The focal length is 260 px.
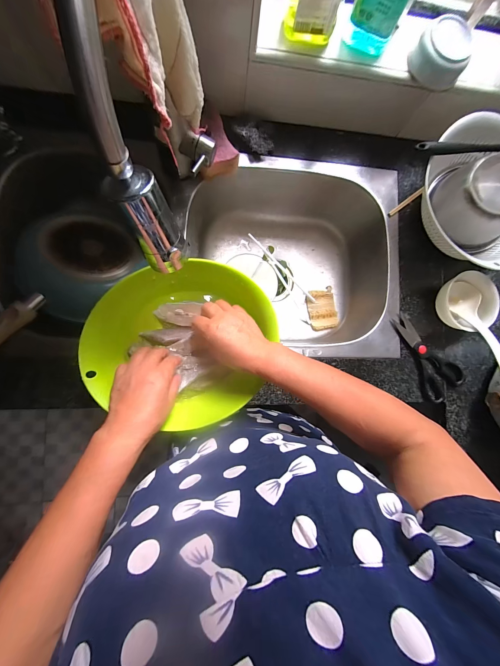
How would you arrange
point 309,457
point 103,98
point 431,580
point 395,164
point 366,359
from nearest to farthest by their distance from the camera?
point 431,580, point 103,98, point 309,457, point 366,359, point 395,164

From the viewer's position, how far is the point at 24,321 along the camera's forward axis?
459mm

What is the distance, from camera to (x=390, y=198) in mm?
568

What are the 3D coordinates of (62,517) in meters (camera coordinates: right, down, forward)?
(-0.188, 0.187, 0.258)

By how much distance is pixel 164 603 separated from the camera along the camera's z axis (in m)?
0.173

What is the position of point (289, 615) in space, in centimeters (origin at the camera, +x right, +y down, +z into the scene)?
(2.6, 18.4, 15.9)

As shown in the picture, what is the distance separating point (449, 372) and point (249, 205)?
597 millimetres

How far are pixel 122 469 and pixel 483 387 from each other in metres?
0.703

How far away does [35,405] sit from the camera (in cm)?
44.9

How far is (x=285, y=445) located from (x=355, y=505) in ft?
0.275

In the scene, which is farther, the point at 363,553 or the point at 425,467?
the point at 425,467

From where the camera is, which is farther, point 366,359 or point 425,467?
point 366,359

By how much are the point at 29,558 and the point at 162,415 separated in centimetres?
17.0

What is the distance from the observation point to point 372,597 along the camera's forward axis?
5.99 inches

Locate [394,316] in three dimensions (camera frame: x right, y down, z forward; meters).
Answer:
(0.308, -0.034, 0.538)

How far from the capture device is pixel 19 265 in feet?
1.598

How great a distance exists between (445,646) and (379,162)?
727mm

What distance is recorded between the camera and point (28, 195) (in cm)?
52.0

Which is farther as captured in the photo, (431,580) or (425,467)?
(425,467)

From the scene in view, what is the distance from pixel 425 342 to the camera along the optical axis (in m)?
0.539

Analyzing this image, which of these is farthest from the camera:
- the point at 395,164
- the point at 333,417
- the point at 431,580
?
the point at 395,164

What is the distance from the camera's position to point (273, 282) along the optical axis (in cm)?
61.5

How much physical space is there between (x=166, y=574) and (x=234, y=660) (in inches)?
2.63
